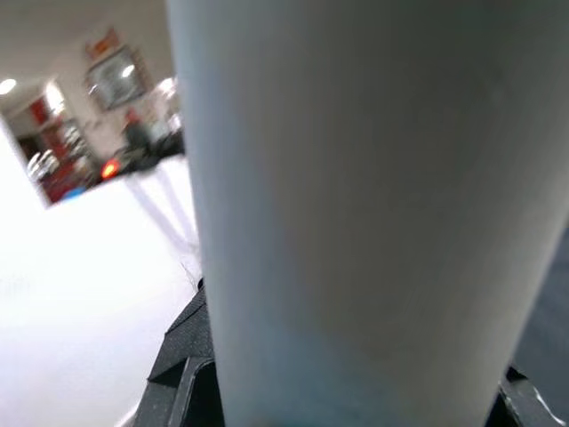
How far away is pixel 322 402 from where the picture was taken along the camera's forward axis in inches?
2.19

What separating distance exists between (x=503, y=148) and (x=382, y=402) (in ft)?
0.131

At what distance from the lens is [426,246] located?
0.043 m

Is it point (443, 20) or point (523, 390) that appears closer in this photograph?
point (443, 20)

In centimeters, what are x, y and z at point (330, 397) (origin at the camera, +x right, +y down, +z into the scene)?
(0.7, 2.8, 5.5)

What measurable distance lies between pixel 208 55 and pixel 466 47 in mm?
29

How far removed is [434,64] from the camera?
0.035 m

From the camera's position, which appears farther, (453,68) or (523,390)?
(523,390)

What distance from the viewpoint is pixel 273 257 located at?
4.8cm

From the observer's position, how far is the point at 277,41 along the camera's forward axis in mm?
38

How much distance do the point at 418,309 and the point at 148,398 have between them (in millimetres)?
49

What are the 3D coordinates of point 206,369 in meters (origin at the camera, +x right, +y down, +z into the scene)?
(-0.014, 0.029, 0.066)

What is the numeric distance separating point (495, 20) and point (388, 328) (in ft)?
0.123

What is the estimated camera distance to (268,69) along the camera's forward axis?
40 mm

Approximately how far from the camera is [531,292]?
5.2 cm

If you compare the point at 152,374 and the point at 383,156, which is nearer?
the point at 383,156

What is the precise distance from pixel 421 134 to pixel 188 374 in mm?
56

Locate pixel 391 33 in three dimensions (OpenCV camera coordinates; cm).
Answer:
(1.0, -1.7, 3.5)

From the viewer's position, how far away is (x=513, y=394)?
61 mm

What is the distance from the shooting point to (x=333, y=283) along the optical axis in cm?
4.7

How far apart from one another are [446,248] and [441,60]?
0.070ft
